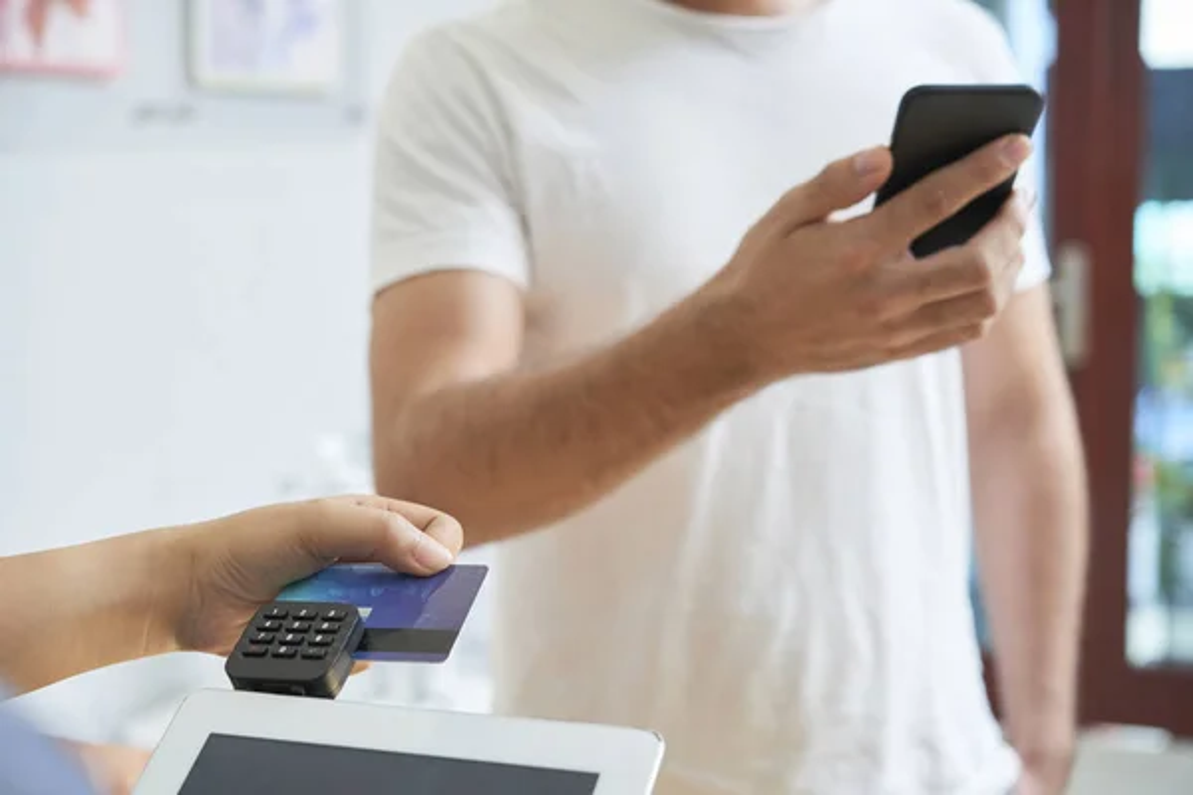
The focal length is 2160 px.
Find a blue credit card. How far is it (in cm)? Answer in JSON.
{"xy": [398, 607], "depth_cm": 86.7}
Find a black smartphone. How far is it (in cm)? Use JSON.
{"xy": [955, 140], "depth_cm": 111.1}
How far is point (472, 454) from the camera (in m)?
1.199
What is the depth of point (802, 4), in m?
1.376
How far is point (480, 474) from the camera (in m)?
1.200
